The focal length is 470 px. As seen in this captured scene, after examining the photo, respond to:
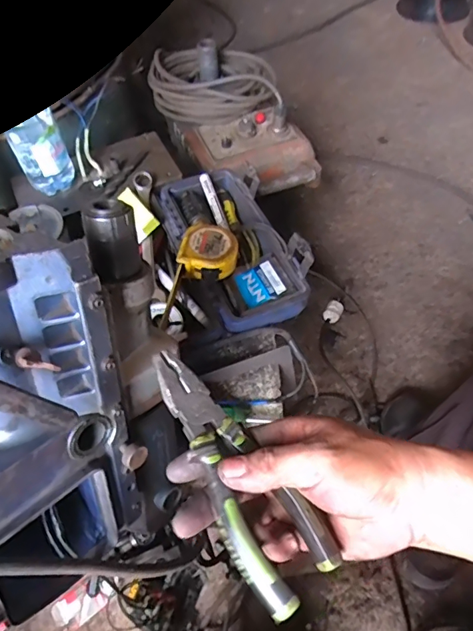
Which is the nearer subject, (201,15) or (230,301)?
(230,301)

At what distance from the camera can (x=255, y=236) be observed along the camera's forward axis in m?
0.670

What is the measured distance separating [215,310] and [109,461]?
0.253m

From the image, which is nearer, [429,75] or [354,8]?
[429,75]

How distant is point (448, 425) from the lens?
1.936 ft

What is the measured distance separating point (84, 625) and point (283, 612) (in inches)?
23.40

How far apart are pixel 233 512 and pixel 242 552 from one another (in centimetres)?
2.2

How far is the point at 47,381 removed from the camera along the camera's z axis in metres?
0.313

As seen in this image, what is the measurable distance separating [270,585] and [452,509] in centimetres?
11.9

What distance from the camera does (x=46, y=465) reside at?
1.040 ft

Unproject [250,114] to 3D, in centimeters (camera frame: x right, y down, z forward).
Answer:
(2.6, -36.3, 85.0)

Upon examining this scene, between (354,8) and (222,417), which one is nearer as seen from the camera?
(222,417)

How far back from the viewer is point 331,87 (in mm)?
1367

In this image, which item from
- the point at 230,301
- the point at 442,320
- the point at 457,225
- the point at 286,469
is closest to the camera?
the point at 286,469

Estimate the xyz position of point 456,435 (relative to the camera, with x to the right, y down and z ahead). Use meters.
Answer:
(0.272, 0.149, 0.582)

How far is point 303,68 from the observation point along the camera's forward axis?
147.0 centimetres

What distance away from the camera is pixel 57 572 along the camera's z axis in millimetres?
262

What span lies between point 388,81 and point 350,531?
1.427m

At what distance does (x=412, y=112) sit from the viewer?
52.97 inches

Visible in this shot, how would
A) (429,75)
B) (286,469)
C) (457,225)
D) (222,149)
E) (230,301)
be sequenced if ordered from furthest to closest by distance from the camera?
(429,75) → (457,225) → (222,149) → (230,301) → (286,469)

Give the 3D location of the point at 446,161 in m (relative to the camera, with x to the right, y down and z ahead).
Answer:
(0.551, -0.404, 1.233)

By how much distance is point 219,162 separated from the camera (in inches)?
32.05

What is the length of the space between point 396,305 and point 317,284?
0.170 m
